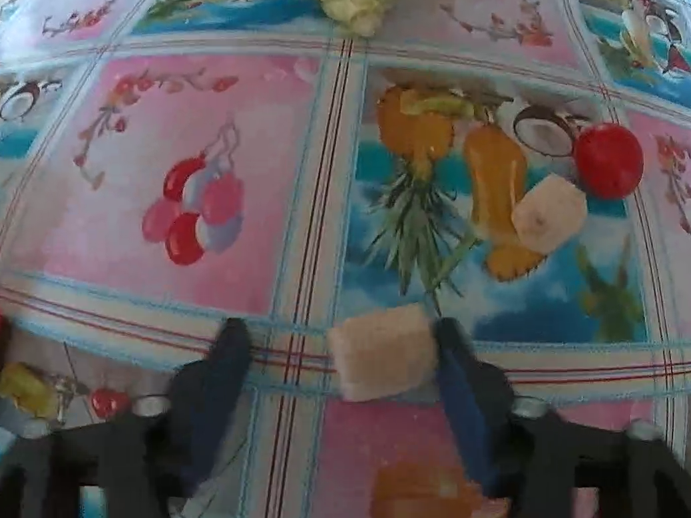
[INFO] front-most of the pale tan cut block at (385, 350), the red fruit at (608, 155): pale tan cut block
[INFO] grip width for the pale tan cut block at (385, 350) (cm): 2.8
